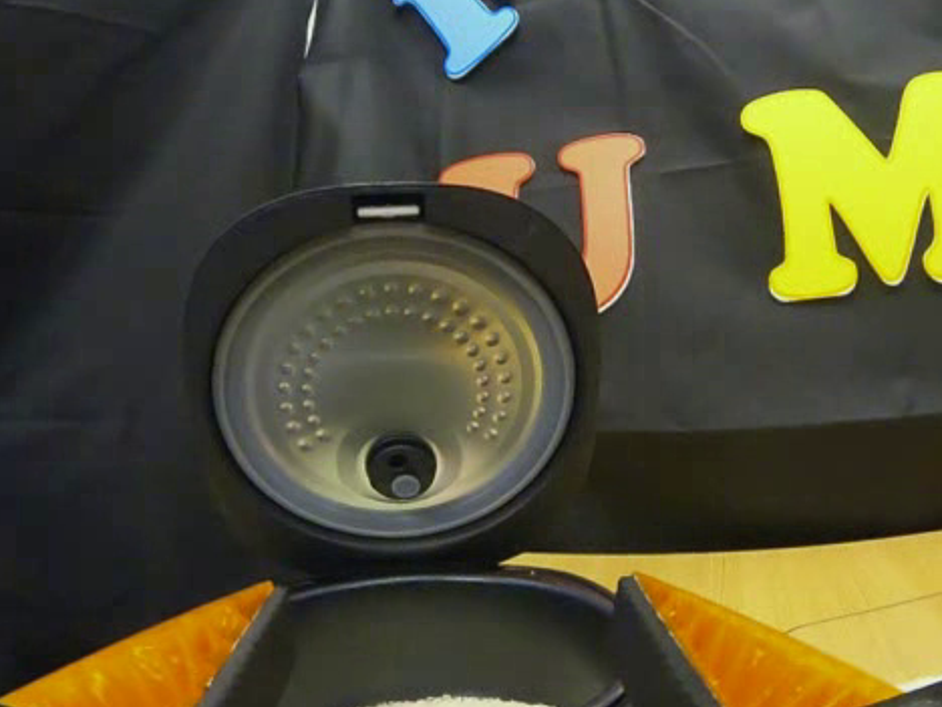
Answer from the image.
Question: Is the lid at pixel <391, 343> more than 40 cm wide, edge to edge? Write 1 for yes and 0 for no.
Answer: 0

